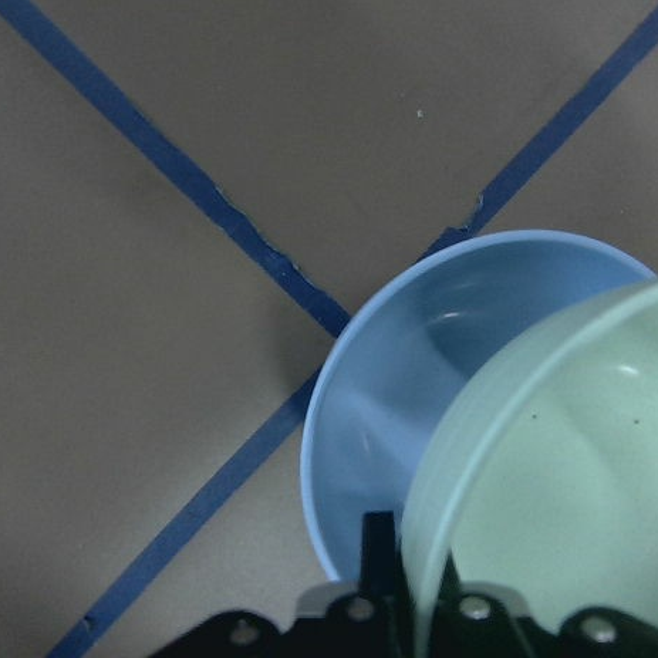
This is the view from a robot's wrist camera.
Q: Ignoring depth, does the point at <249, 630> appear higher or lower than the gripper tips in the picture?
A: lower
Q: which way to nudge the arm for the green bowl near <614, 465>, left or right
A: right
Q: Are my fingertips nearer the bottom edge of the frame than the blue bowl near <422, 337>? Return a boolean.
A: true
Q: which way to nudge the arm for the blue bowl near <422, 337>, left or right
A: right
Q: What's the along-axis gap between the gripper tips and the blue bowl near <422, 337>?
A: 8.2 cm
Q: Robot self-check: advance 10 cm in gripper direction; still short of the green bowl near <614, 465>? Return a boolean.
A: false
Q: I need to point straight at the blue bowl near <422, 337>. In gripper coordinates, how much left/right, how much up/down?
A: 1.4 cm right; 4.1 cm up
